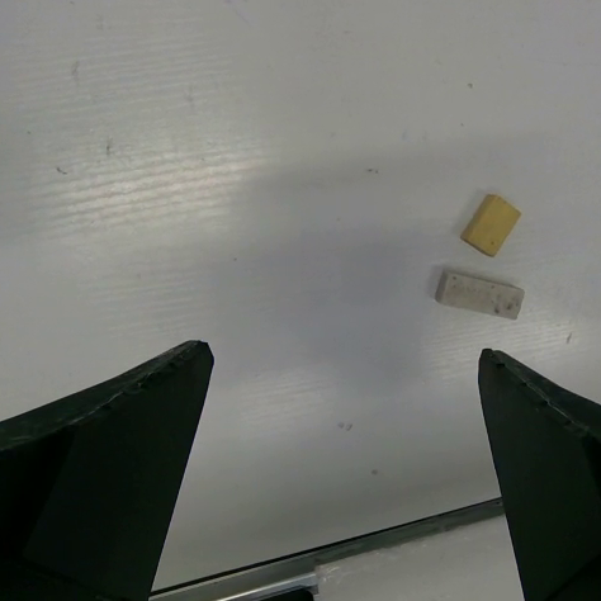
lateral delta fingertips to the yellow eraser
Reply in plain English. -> Measured sideways from the fingers, the position of the yellow eraser is 0.086 metres to the right.
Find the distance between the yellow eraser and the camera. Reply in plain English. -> The camera's distance to the yellow eraser comes out to 0.302 metres.
